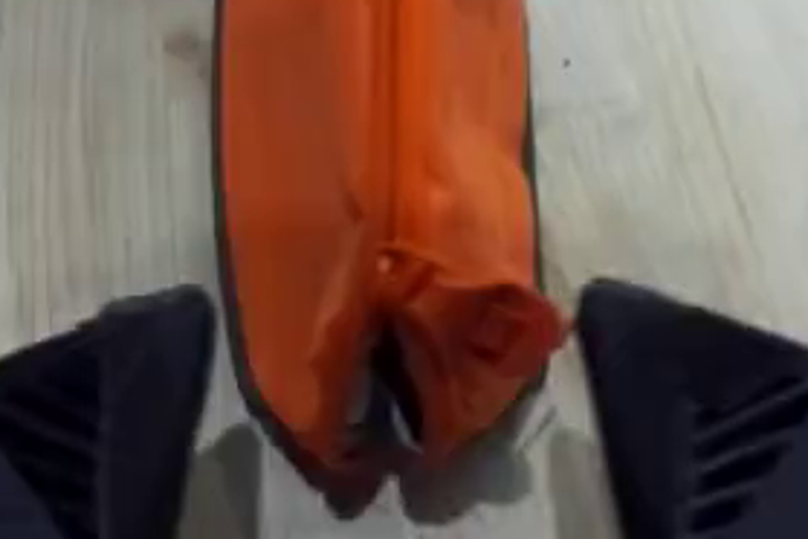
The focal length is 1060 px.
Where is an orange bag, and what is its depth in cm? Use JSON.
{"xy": [372, 76], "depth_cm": 21.0}
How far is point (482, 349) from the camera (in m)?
0.197
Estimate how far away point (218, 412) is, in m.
0.261
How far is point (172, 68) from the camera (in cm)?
30.5
